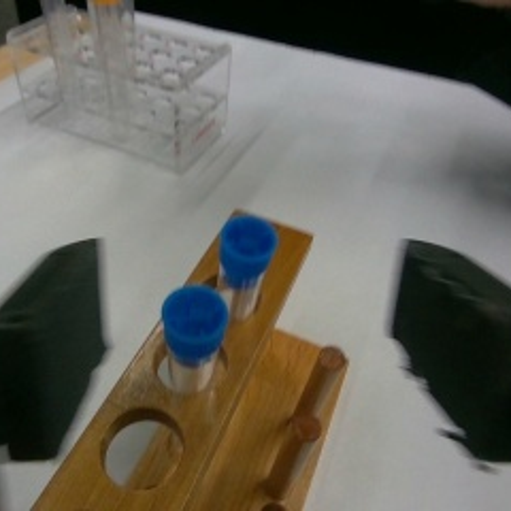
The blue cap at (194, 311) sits 11.0 cm from the camera.
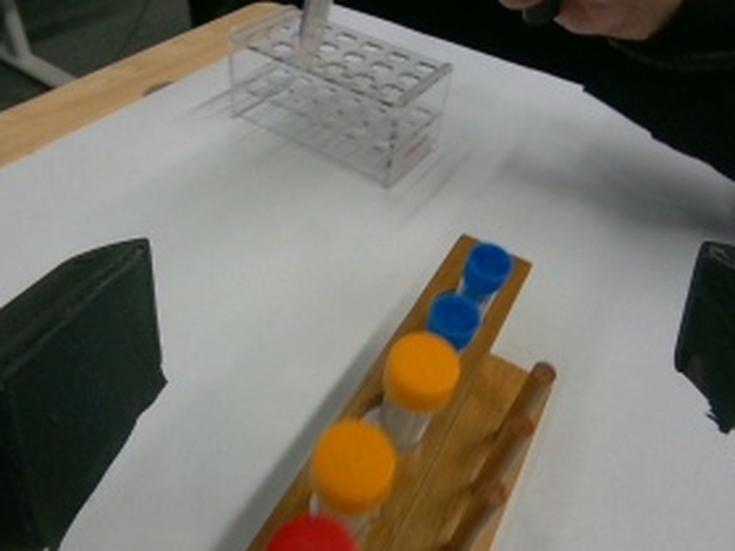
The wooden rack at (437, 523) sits 23.9 cm from the camera.
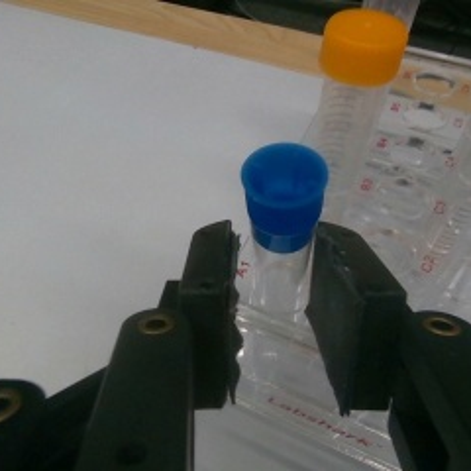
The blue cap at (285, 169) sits 7.0 cm from the camera.
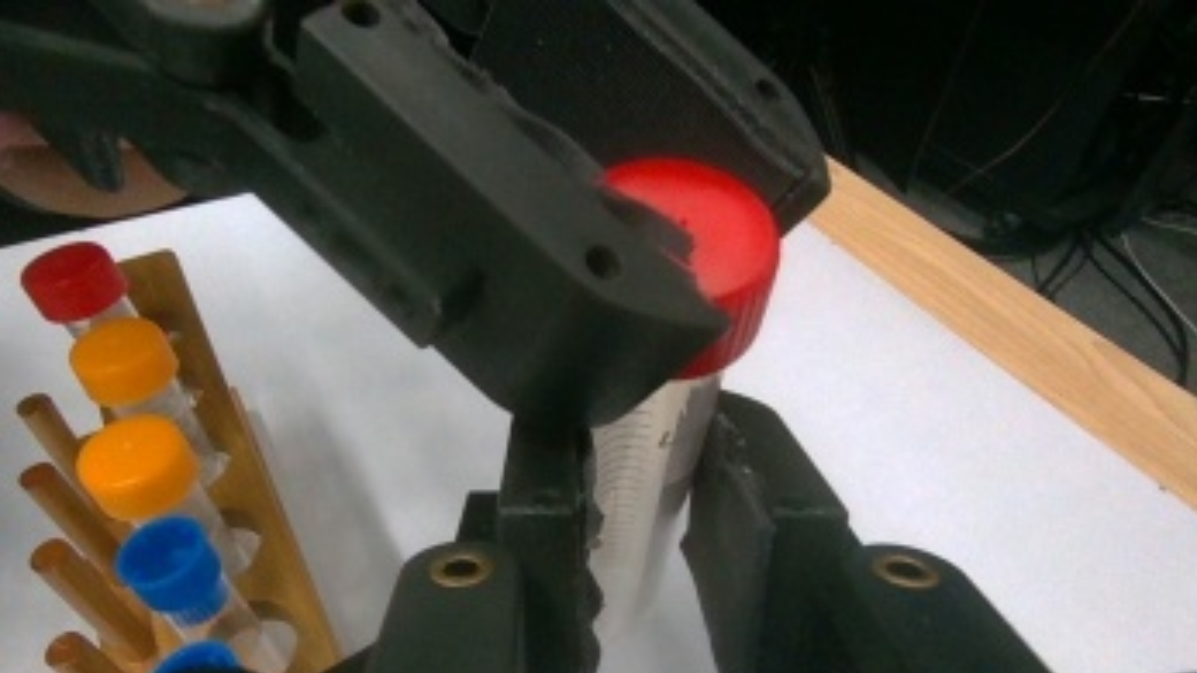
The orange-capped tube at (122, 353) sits 17.3 cm from the camera.
